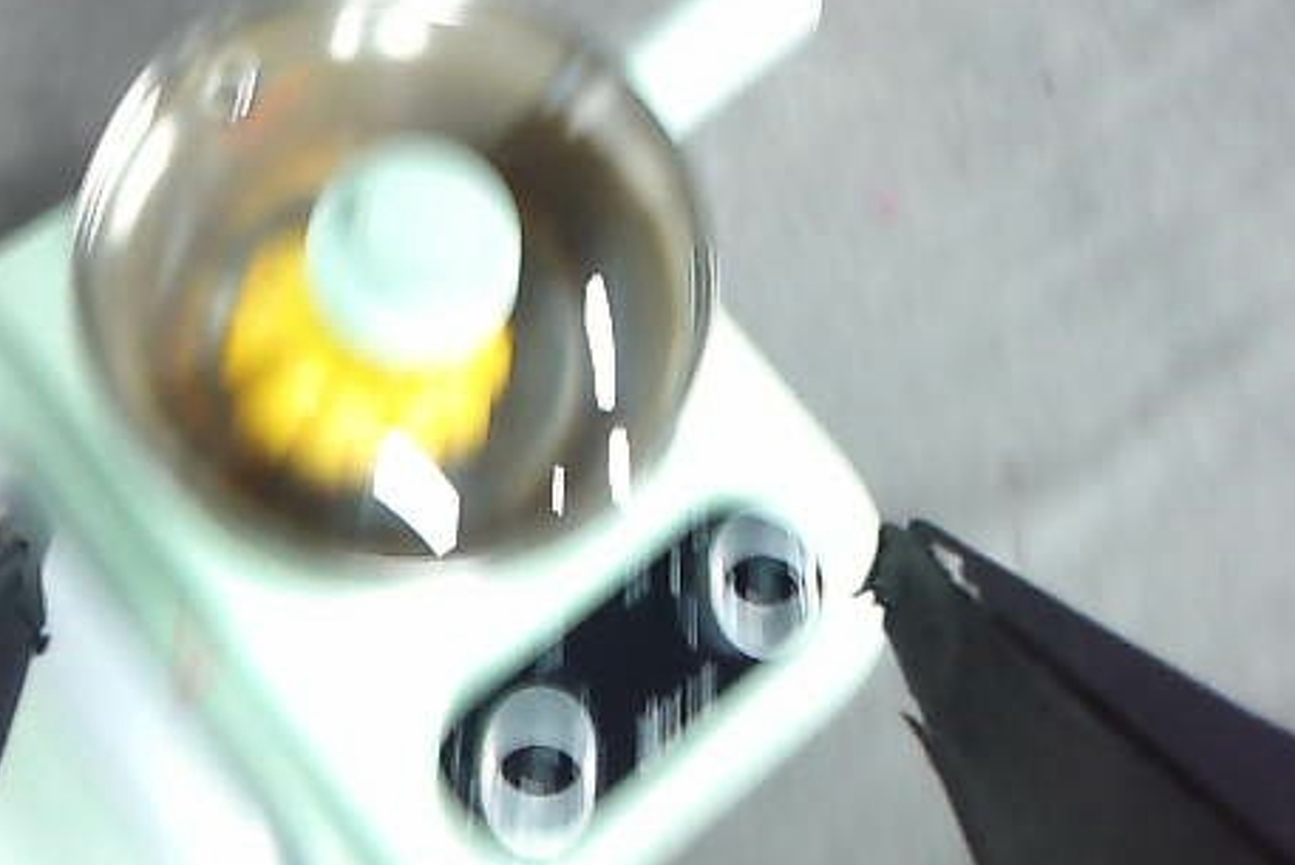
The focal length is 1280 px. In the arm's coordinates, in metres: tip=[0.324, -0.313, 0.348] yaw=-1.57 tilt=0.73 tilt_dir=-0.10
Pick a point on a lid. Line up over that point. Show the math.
Lid: at (392, 256)
Going straight down, the gripper lands at: (388, 690)
Gap right in the image ≈ -0.005 m
Gap up in the image ≈ 0.082 m
Image right, in the arm's axes = (cos(yaw), sin(yaw)) = (cos(-1.57), sin(-1.57)) = (0.001, -1.000)
Image up, in the arm's axes = (-sin(yaw), cos(yaw)) = (1.000, 0.001)
Move = gap right · image right + gap up · image up = -0.005 · (0.001, -1.000) + 0.082 · (1.000, 0.001) = (0.082, 0.005) m
Goal = tip + move = (0.324, -0.313) + (0.082, 0.005) = (0.406, -0.308) m
Length of the move = √(0.082² + 0.005²) = 0.082 m
Lined up to begin with (within 0.02 m)? 0.082 ≥ 0.02, so no
